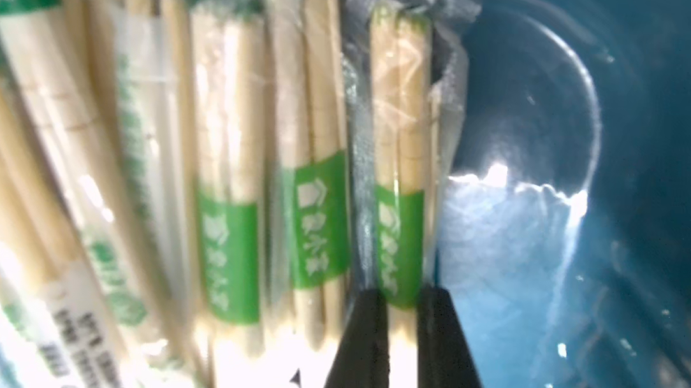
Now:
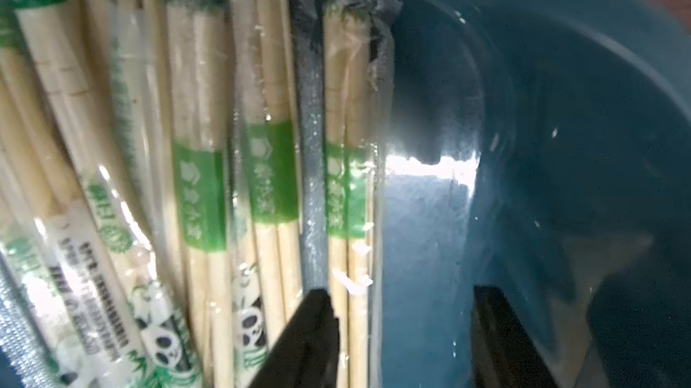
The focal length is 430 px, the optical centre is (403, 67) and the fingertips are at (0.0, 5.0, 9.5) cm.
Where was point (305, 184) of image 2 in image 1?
[355, 232]
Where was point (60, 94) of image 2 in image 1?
[53, 128]
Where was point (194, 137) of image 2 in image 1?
[221, 185]
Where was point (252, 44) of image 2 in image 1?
[296, 63]
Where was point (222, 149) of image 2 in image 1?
[258, 199]
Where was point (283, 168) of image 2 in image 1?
[335, 214]
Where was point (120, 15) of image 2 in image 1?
[130, 25]
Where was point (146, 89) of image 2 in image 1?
[163, 121]
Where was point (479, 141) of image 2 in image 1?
[588, 180]
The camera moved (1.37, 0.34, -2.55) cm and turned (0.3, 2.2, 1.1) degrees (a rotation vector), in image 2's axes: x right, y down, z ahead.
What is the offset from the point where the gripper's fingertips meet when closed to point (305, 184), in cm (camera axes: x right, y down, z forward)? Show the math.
In image 1: (355, 232)
Lens distortion: small
Without the rotation = (355, 232) rotated by (-0.3, -2.2, -1.1) degrees = (341, 236)
Shift in y = 236 − 184 = 52 px
Pixels from centre = 236 − 67 = 169 px
Depth = (focal length × move down − pixels from centre × move ahead) / shift = (430 × 0.34 − 169 × (-2.55)) / 52 = (146.2 − (-430.95)) / 52 = 577.15 / 52 = 11.1 cm
Right of the camera ≈ -2.5 cm
Down from the camera ≈ 2.8 cm
Offset = (right, down, depth) − fingertips = (-2.5, 2.8, 11.1) − (0.0, 5.0, 9.5) = (-2.5, -2.2, 1.6) cm
If I closed now, would that point be between the fingertips? no
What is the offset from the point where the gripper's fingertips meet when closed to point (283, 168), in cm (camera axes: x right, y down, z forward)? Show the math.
In image 1: (335, 214)
Lens distortion: small
Without the rotation = (335, 214) rotated by (-0.3, -2.2, -1.1) degrees = (321, 219)
Shift in y = 219 − 168 = 51 px
Pixels from centre = 219 − 67 = 152 px
Depth = (focal length × move down − pixels from centre × move ahead) / shift = (430 × 0.34 − 152 × (-2.55)) / 51 = (146.2 − (-387.6)) / 51 = 533.8 / 51 = 10.5 cm
Right of the camera ≈ -2.9 cm
Down from the camera ≈ 2.3 cm
Offset = (right, down, depth) − fingertips = (-2.9, 2.3, 10.5) − (0.0, 5.0, 9.5) = (-2.9, -2.7, 1.0) cm
If I closed now, would that point be between the fingertips? no
